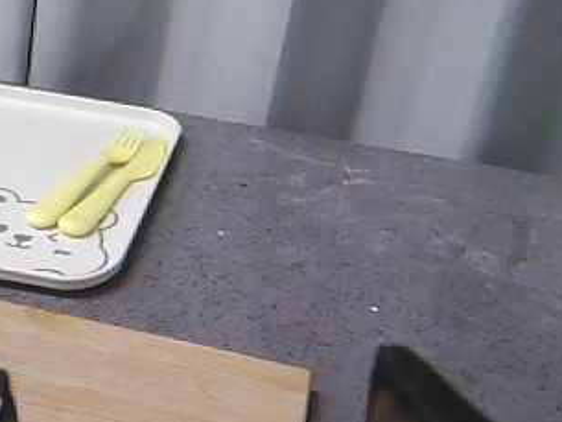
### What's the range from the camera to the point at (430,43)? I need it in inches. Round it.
30 in

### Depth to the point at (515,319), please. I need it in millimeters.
575 mm

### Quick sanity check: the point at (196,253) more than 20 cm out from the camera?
yep

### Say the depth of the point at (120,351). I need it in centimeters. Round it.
46 cm

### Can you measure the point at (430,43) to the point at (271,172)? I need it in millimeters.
178 mm

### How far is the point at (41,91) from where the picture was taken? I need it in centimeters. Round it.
77 cm

